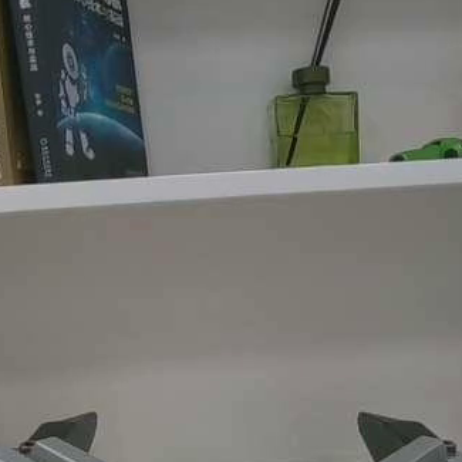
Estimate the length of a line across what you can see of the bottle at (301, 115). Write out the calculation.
True size ≈ 9.2 cm
Opposite edges: (271, 117), (356, 114)
Apparent size = √((356 - 271)² + (117 - 114)²) = 85 px
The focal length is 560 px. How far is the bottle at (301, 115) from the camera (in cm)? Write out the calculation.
Depth = focal length · true size / apparent size = 560 · 9.2 / 85 = 60.6 cm
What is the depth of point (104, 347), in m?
0.660
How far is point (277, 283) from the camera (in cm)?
66.4
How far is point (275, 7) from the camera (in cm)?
61.4
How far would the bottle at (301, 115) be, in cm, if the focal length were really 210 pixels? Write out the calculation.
Depth = focal length · true size / apparent size = 210 · 9.2 / 85 = 22.7 cm
